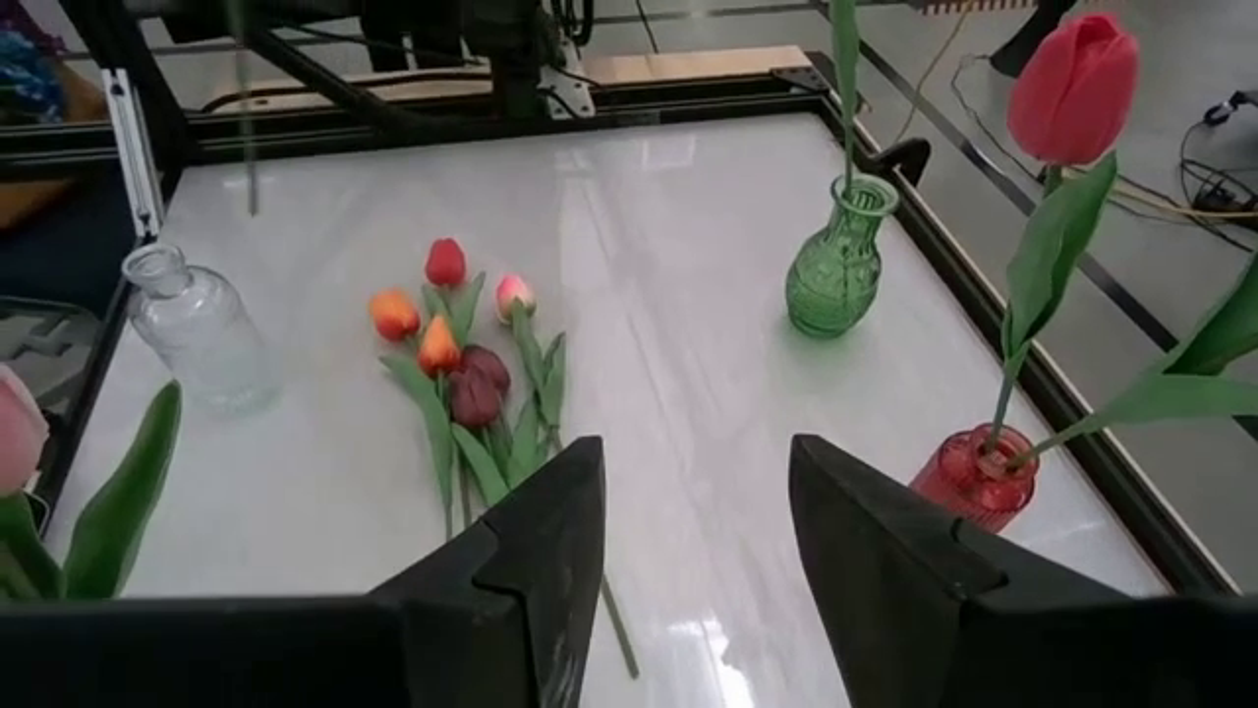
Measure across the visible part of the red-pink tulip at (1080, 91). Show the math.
Physical size ≈ 3.3 cm
Endpoints: (1030, 62), (1126, 117)
Apparent size = √((1126 - 1030)² + (117 - 62)²) = 111 px
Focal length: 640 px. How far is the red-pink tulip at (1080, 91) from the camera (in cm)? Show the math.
Depth = focal length · physical size / apparent size = 640 · 3.3 / 111 = 19.0 cm
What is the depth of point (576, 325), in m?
0.56
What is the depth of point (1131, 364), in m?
1.75
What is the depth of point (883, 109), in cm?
259.0
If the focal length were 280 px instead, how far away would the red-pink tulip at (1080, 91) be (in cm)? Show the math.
Depth = focal length · physical size / apparent size = 280 · 3.3 / 111 = 8.3 cm
